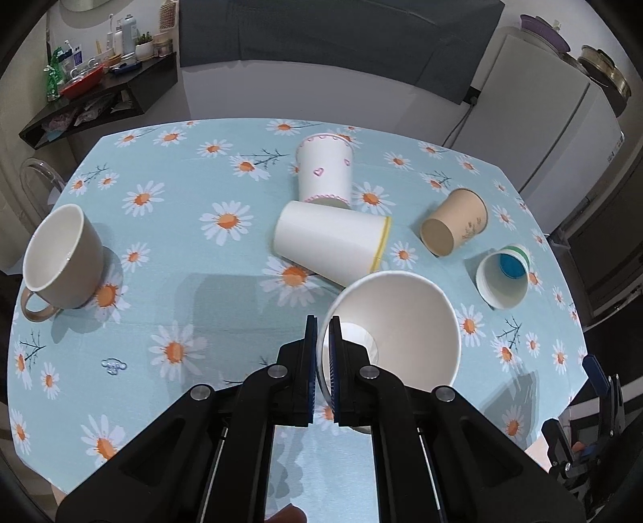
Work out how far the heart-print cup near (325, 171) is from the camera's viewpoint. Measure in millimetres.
241
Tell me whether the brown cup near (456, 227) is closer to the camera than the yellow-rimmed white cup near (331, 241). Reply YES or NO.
NO
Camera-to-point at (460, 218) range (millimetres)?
257
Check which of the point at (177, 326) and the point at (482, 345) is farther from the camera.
point at (482, 345)
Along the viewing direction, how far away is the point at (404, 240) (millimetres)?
292
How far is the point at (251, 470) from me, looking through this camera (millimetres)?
39
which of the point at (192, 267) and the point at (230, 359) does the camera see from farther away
point at (192, 267)
